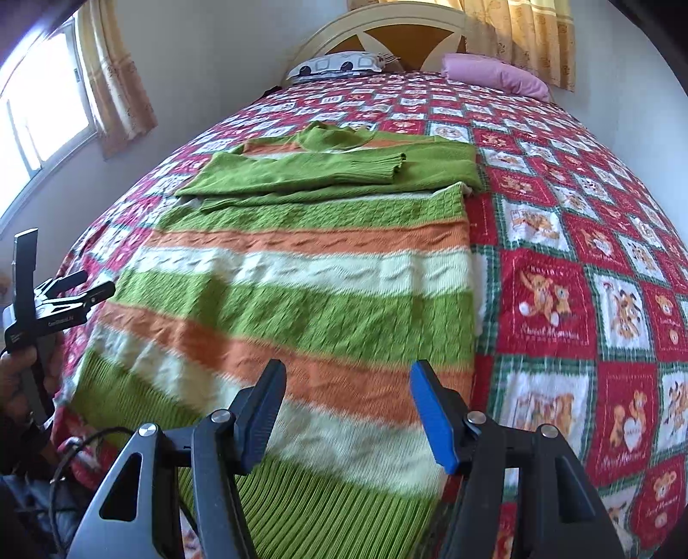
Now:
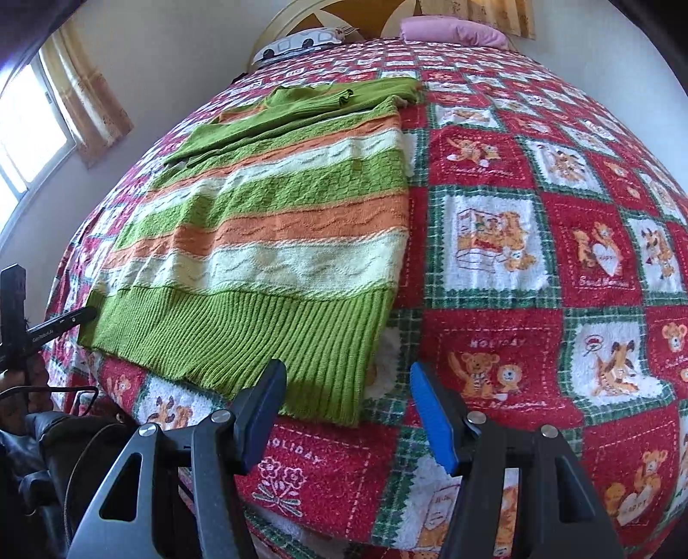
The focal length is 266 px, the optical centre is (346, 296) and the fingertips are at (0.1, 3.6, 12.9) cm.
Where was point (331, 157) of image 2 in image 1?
[385, 281]
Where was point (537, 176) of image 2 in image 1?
[600, 337]
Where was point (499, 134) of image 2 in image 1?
[570, 265]
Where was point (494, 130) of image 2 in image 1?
[565, 257]
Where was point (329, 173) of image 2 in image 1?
[382, 313]
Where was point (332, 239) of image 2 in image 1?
[380, 421]
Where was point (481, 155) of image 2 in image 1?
[553, 306]
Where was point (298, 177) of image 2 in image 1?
[340, 303]
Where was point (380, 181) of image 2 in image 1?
[445, 347]
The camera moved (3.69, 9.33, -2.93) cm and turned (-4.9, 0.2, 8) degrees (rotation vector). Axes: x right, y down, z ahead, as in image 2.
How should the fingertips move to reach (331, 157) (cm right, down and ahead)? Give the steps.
In image 1: (385, 281)
Lens distortion: too large to triangulate
Depth ≈ 21.4 cm
Right of the camera ≈ -1.3 cm
Down from the camera ≈ -12.4 cm
From the fingertips = (right, down, depth) - fingertips = (-1.3, -12.4, 21.4) - (0.1, 3.6, 12.9) = (-1.4, -16.0, 8.5) cm
Between the fingers? no
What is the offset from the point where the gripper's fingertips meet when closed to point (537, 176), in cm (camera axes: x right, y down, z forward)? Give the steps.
In image 1: (600, 337)
Lens distortion: too large to triangulate
Depth ≈ 16.2 cm
Right of the camera ≈ 16.0 cm
Down from the camera ≈ -10.0 cm
From the fingertips = (right, down, depth) - fingertips = (16.0, -10.0, 16.2) - (0.1, 3.6, 12.9) = (15.9, -13.6, 3.3) cm
Between the fingers? no
